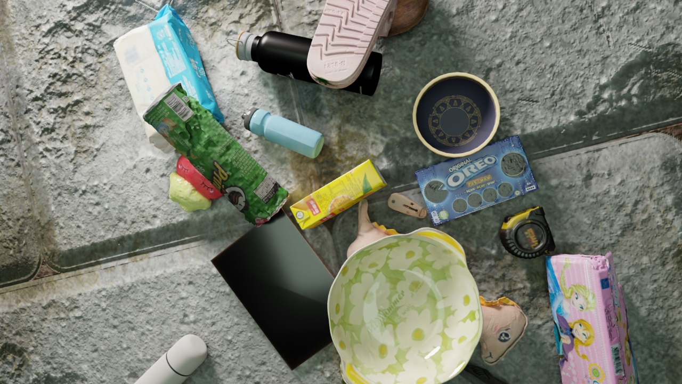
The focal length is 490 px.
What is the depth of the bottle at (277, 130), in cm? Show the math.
Opposite edges: (242, 115), (322, 148)
True span across the line of sight ≈ 12.9 cm
Apparent span = √((322 - 242)² + (148 - 115)²) = 87 px
Distance = focal length · true span / apparent span = 490 · 12.9 / 87 = 72.7 cm
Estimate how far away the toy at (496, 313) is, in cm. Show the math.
Opposite edges: (358, 213), (520, 339)
True span across the line of sight ≈ 28.5 cm
Apparent span = √((520 - 358)² + (339 - 213)²) = 205 px
Distance = focal length · true span / apparent span = 490 · 28.5 / 205 = 68.1 cm
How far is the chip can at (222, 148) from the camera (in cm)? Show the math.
Opposite edges: (157, 96), (277, 212)
True span across the line of sight ≈ 23.6 cm
Apparent span = √((277 - 157)² + (212 - 96)²) = 167 px
Distance = focal length · true span / apparent span = 490 · 23.6 / 167 = 69.2 cm
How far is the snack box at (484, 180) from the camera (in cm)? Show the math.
Opposite edges: (423, 200), (528, 162)
True span across the line of sight ≈ 15.6 cm
Apparent span = √((528 - 423)² + (200 - 162)²) = 112 px
Distance = focal length · true span / apparent span = 490 · 15.6 / 112 = 68.2 cm
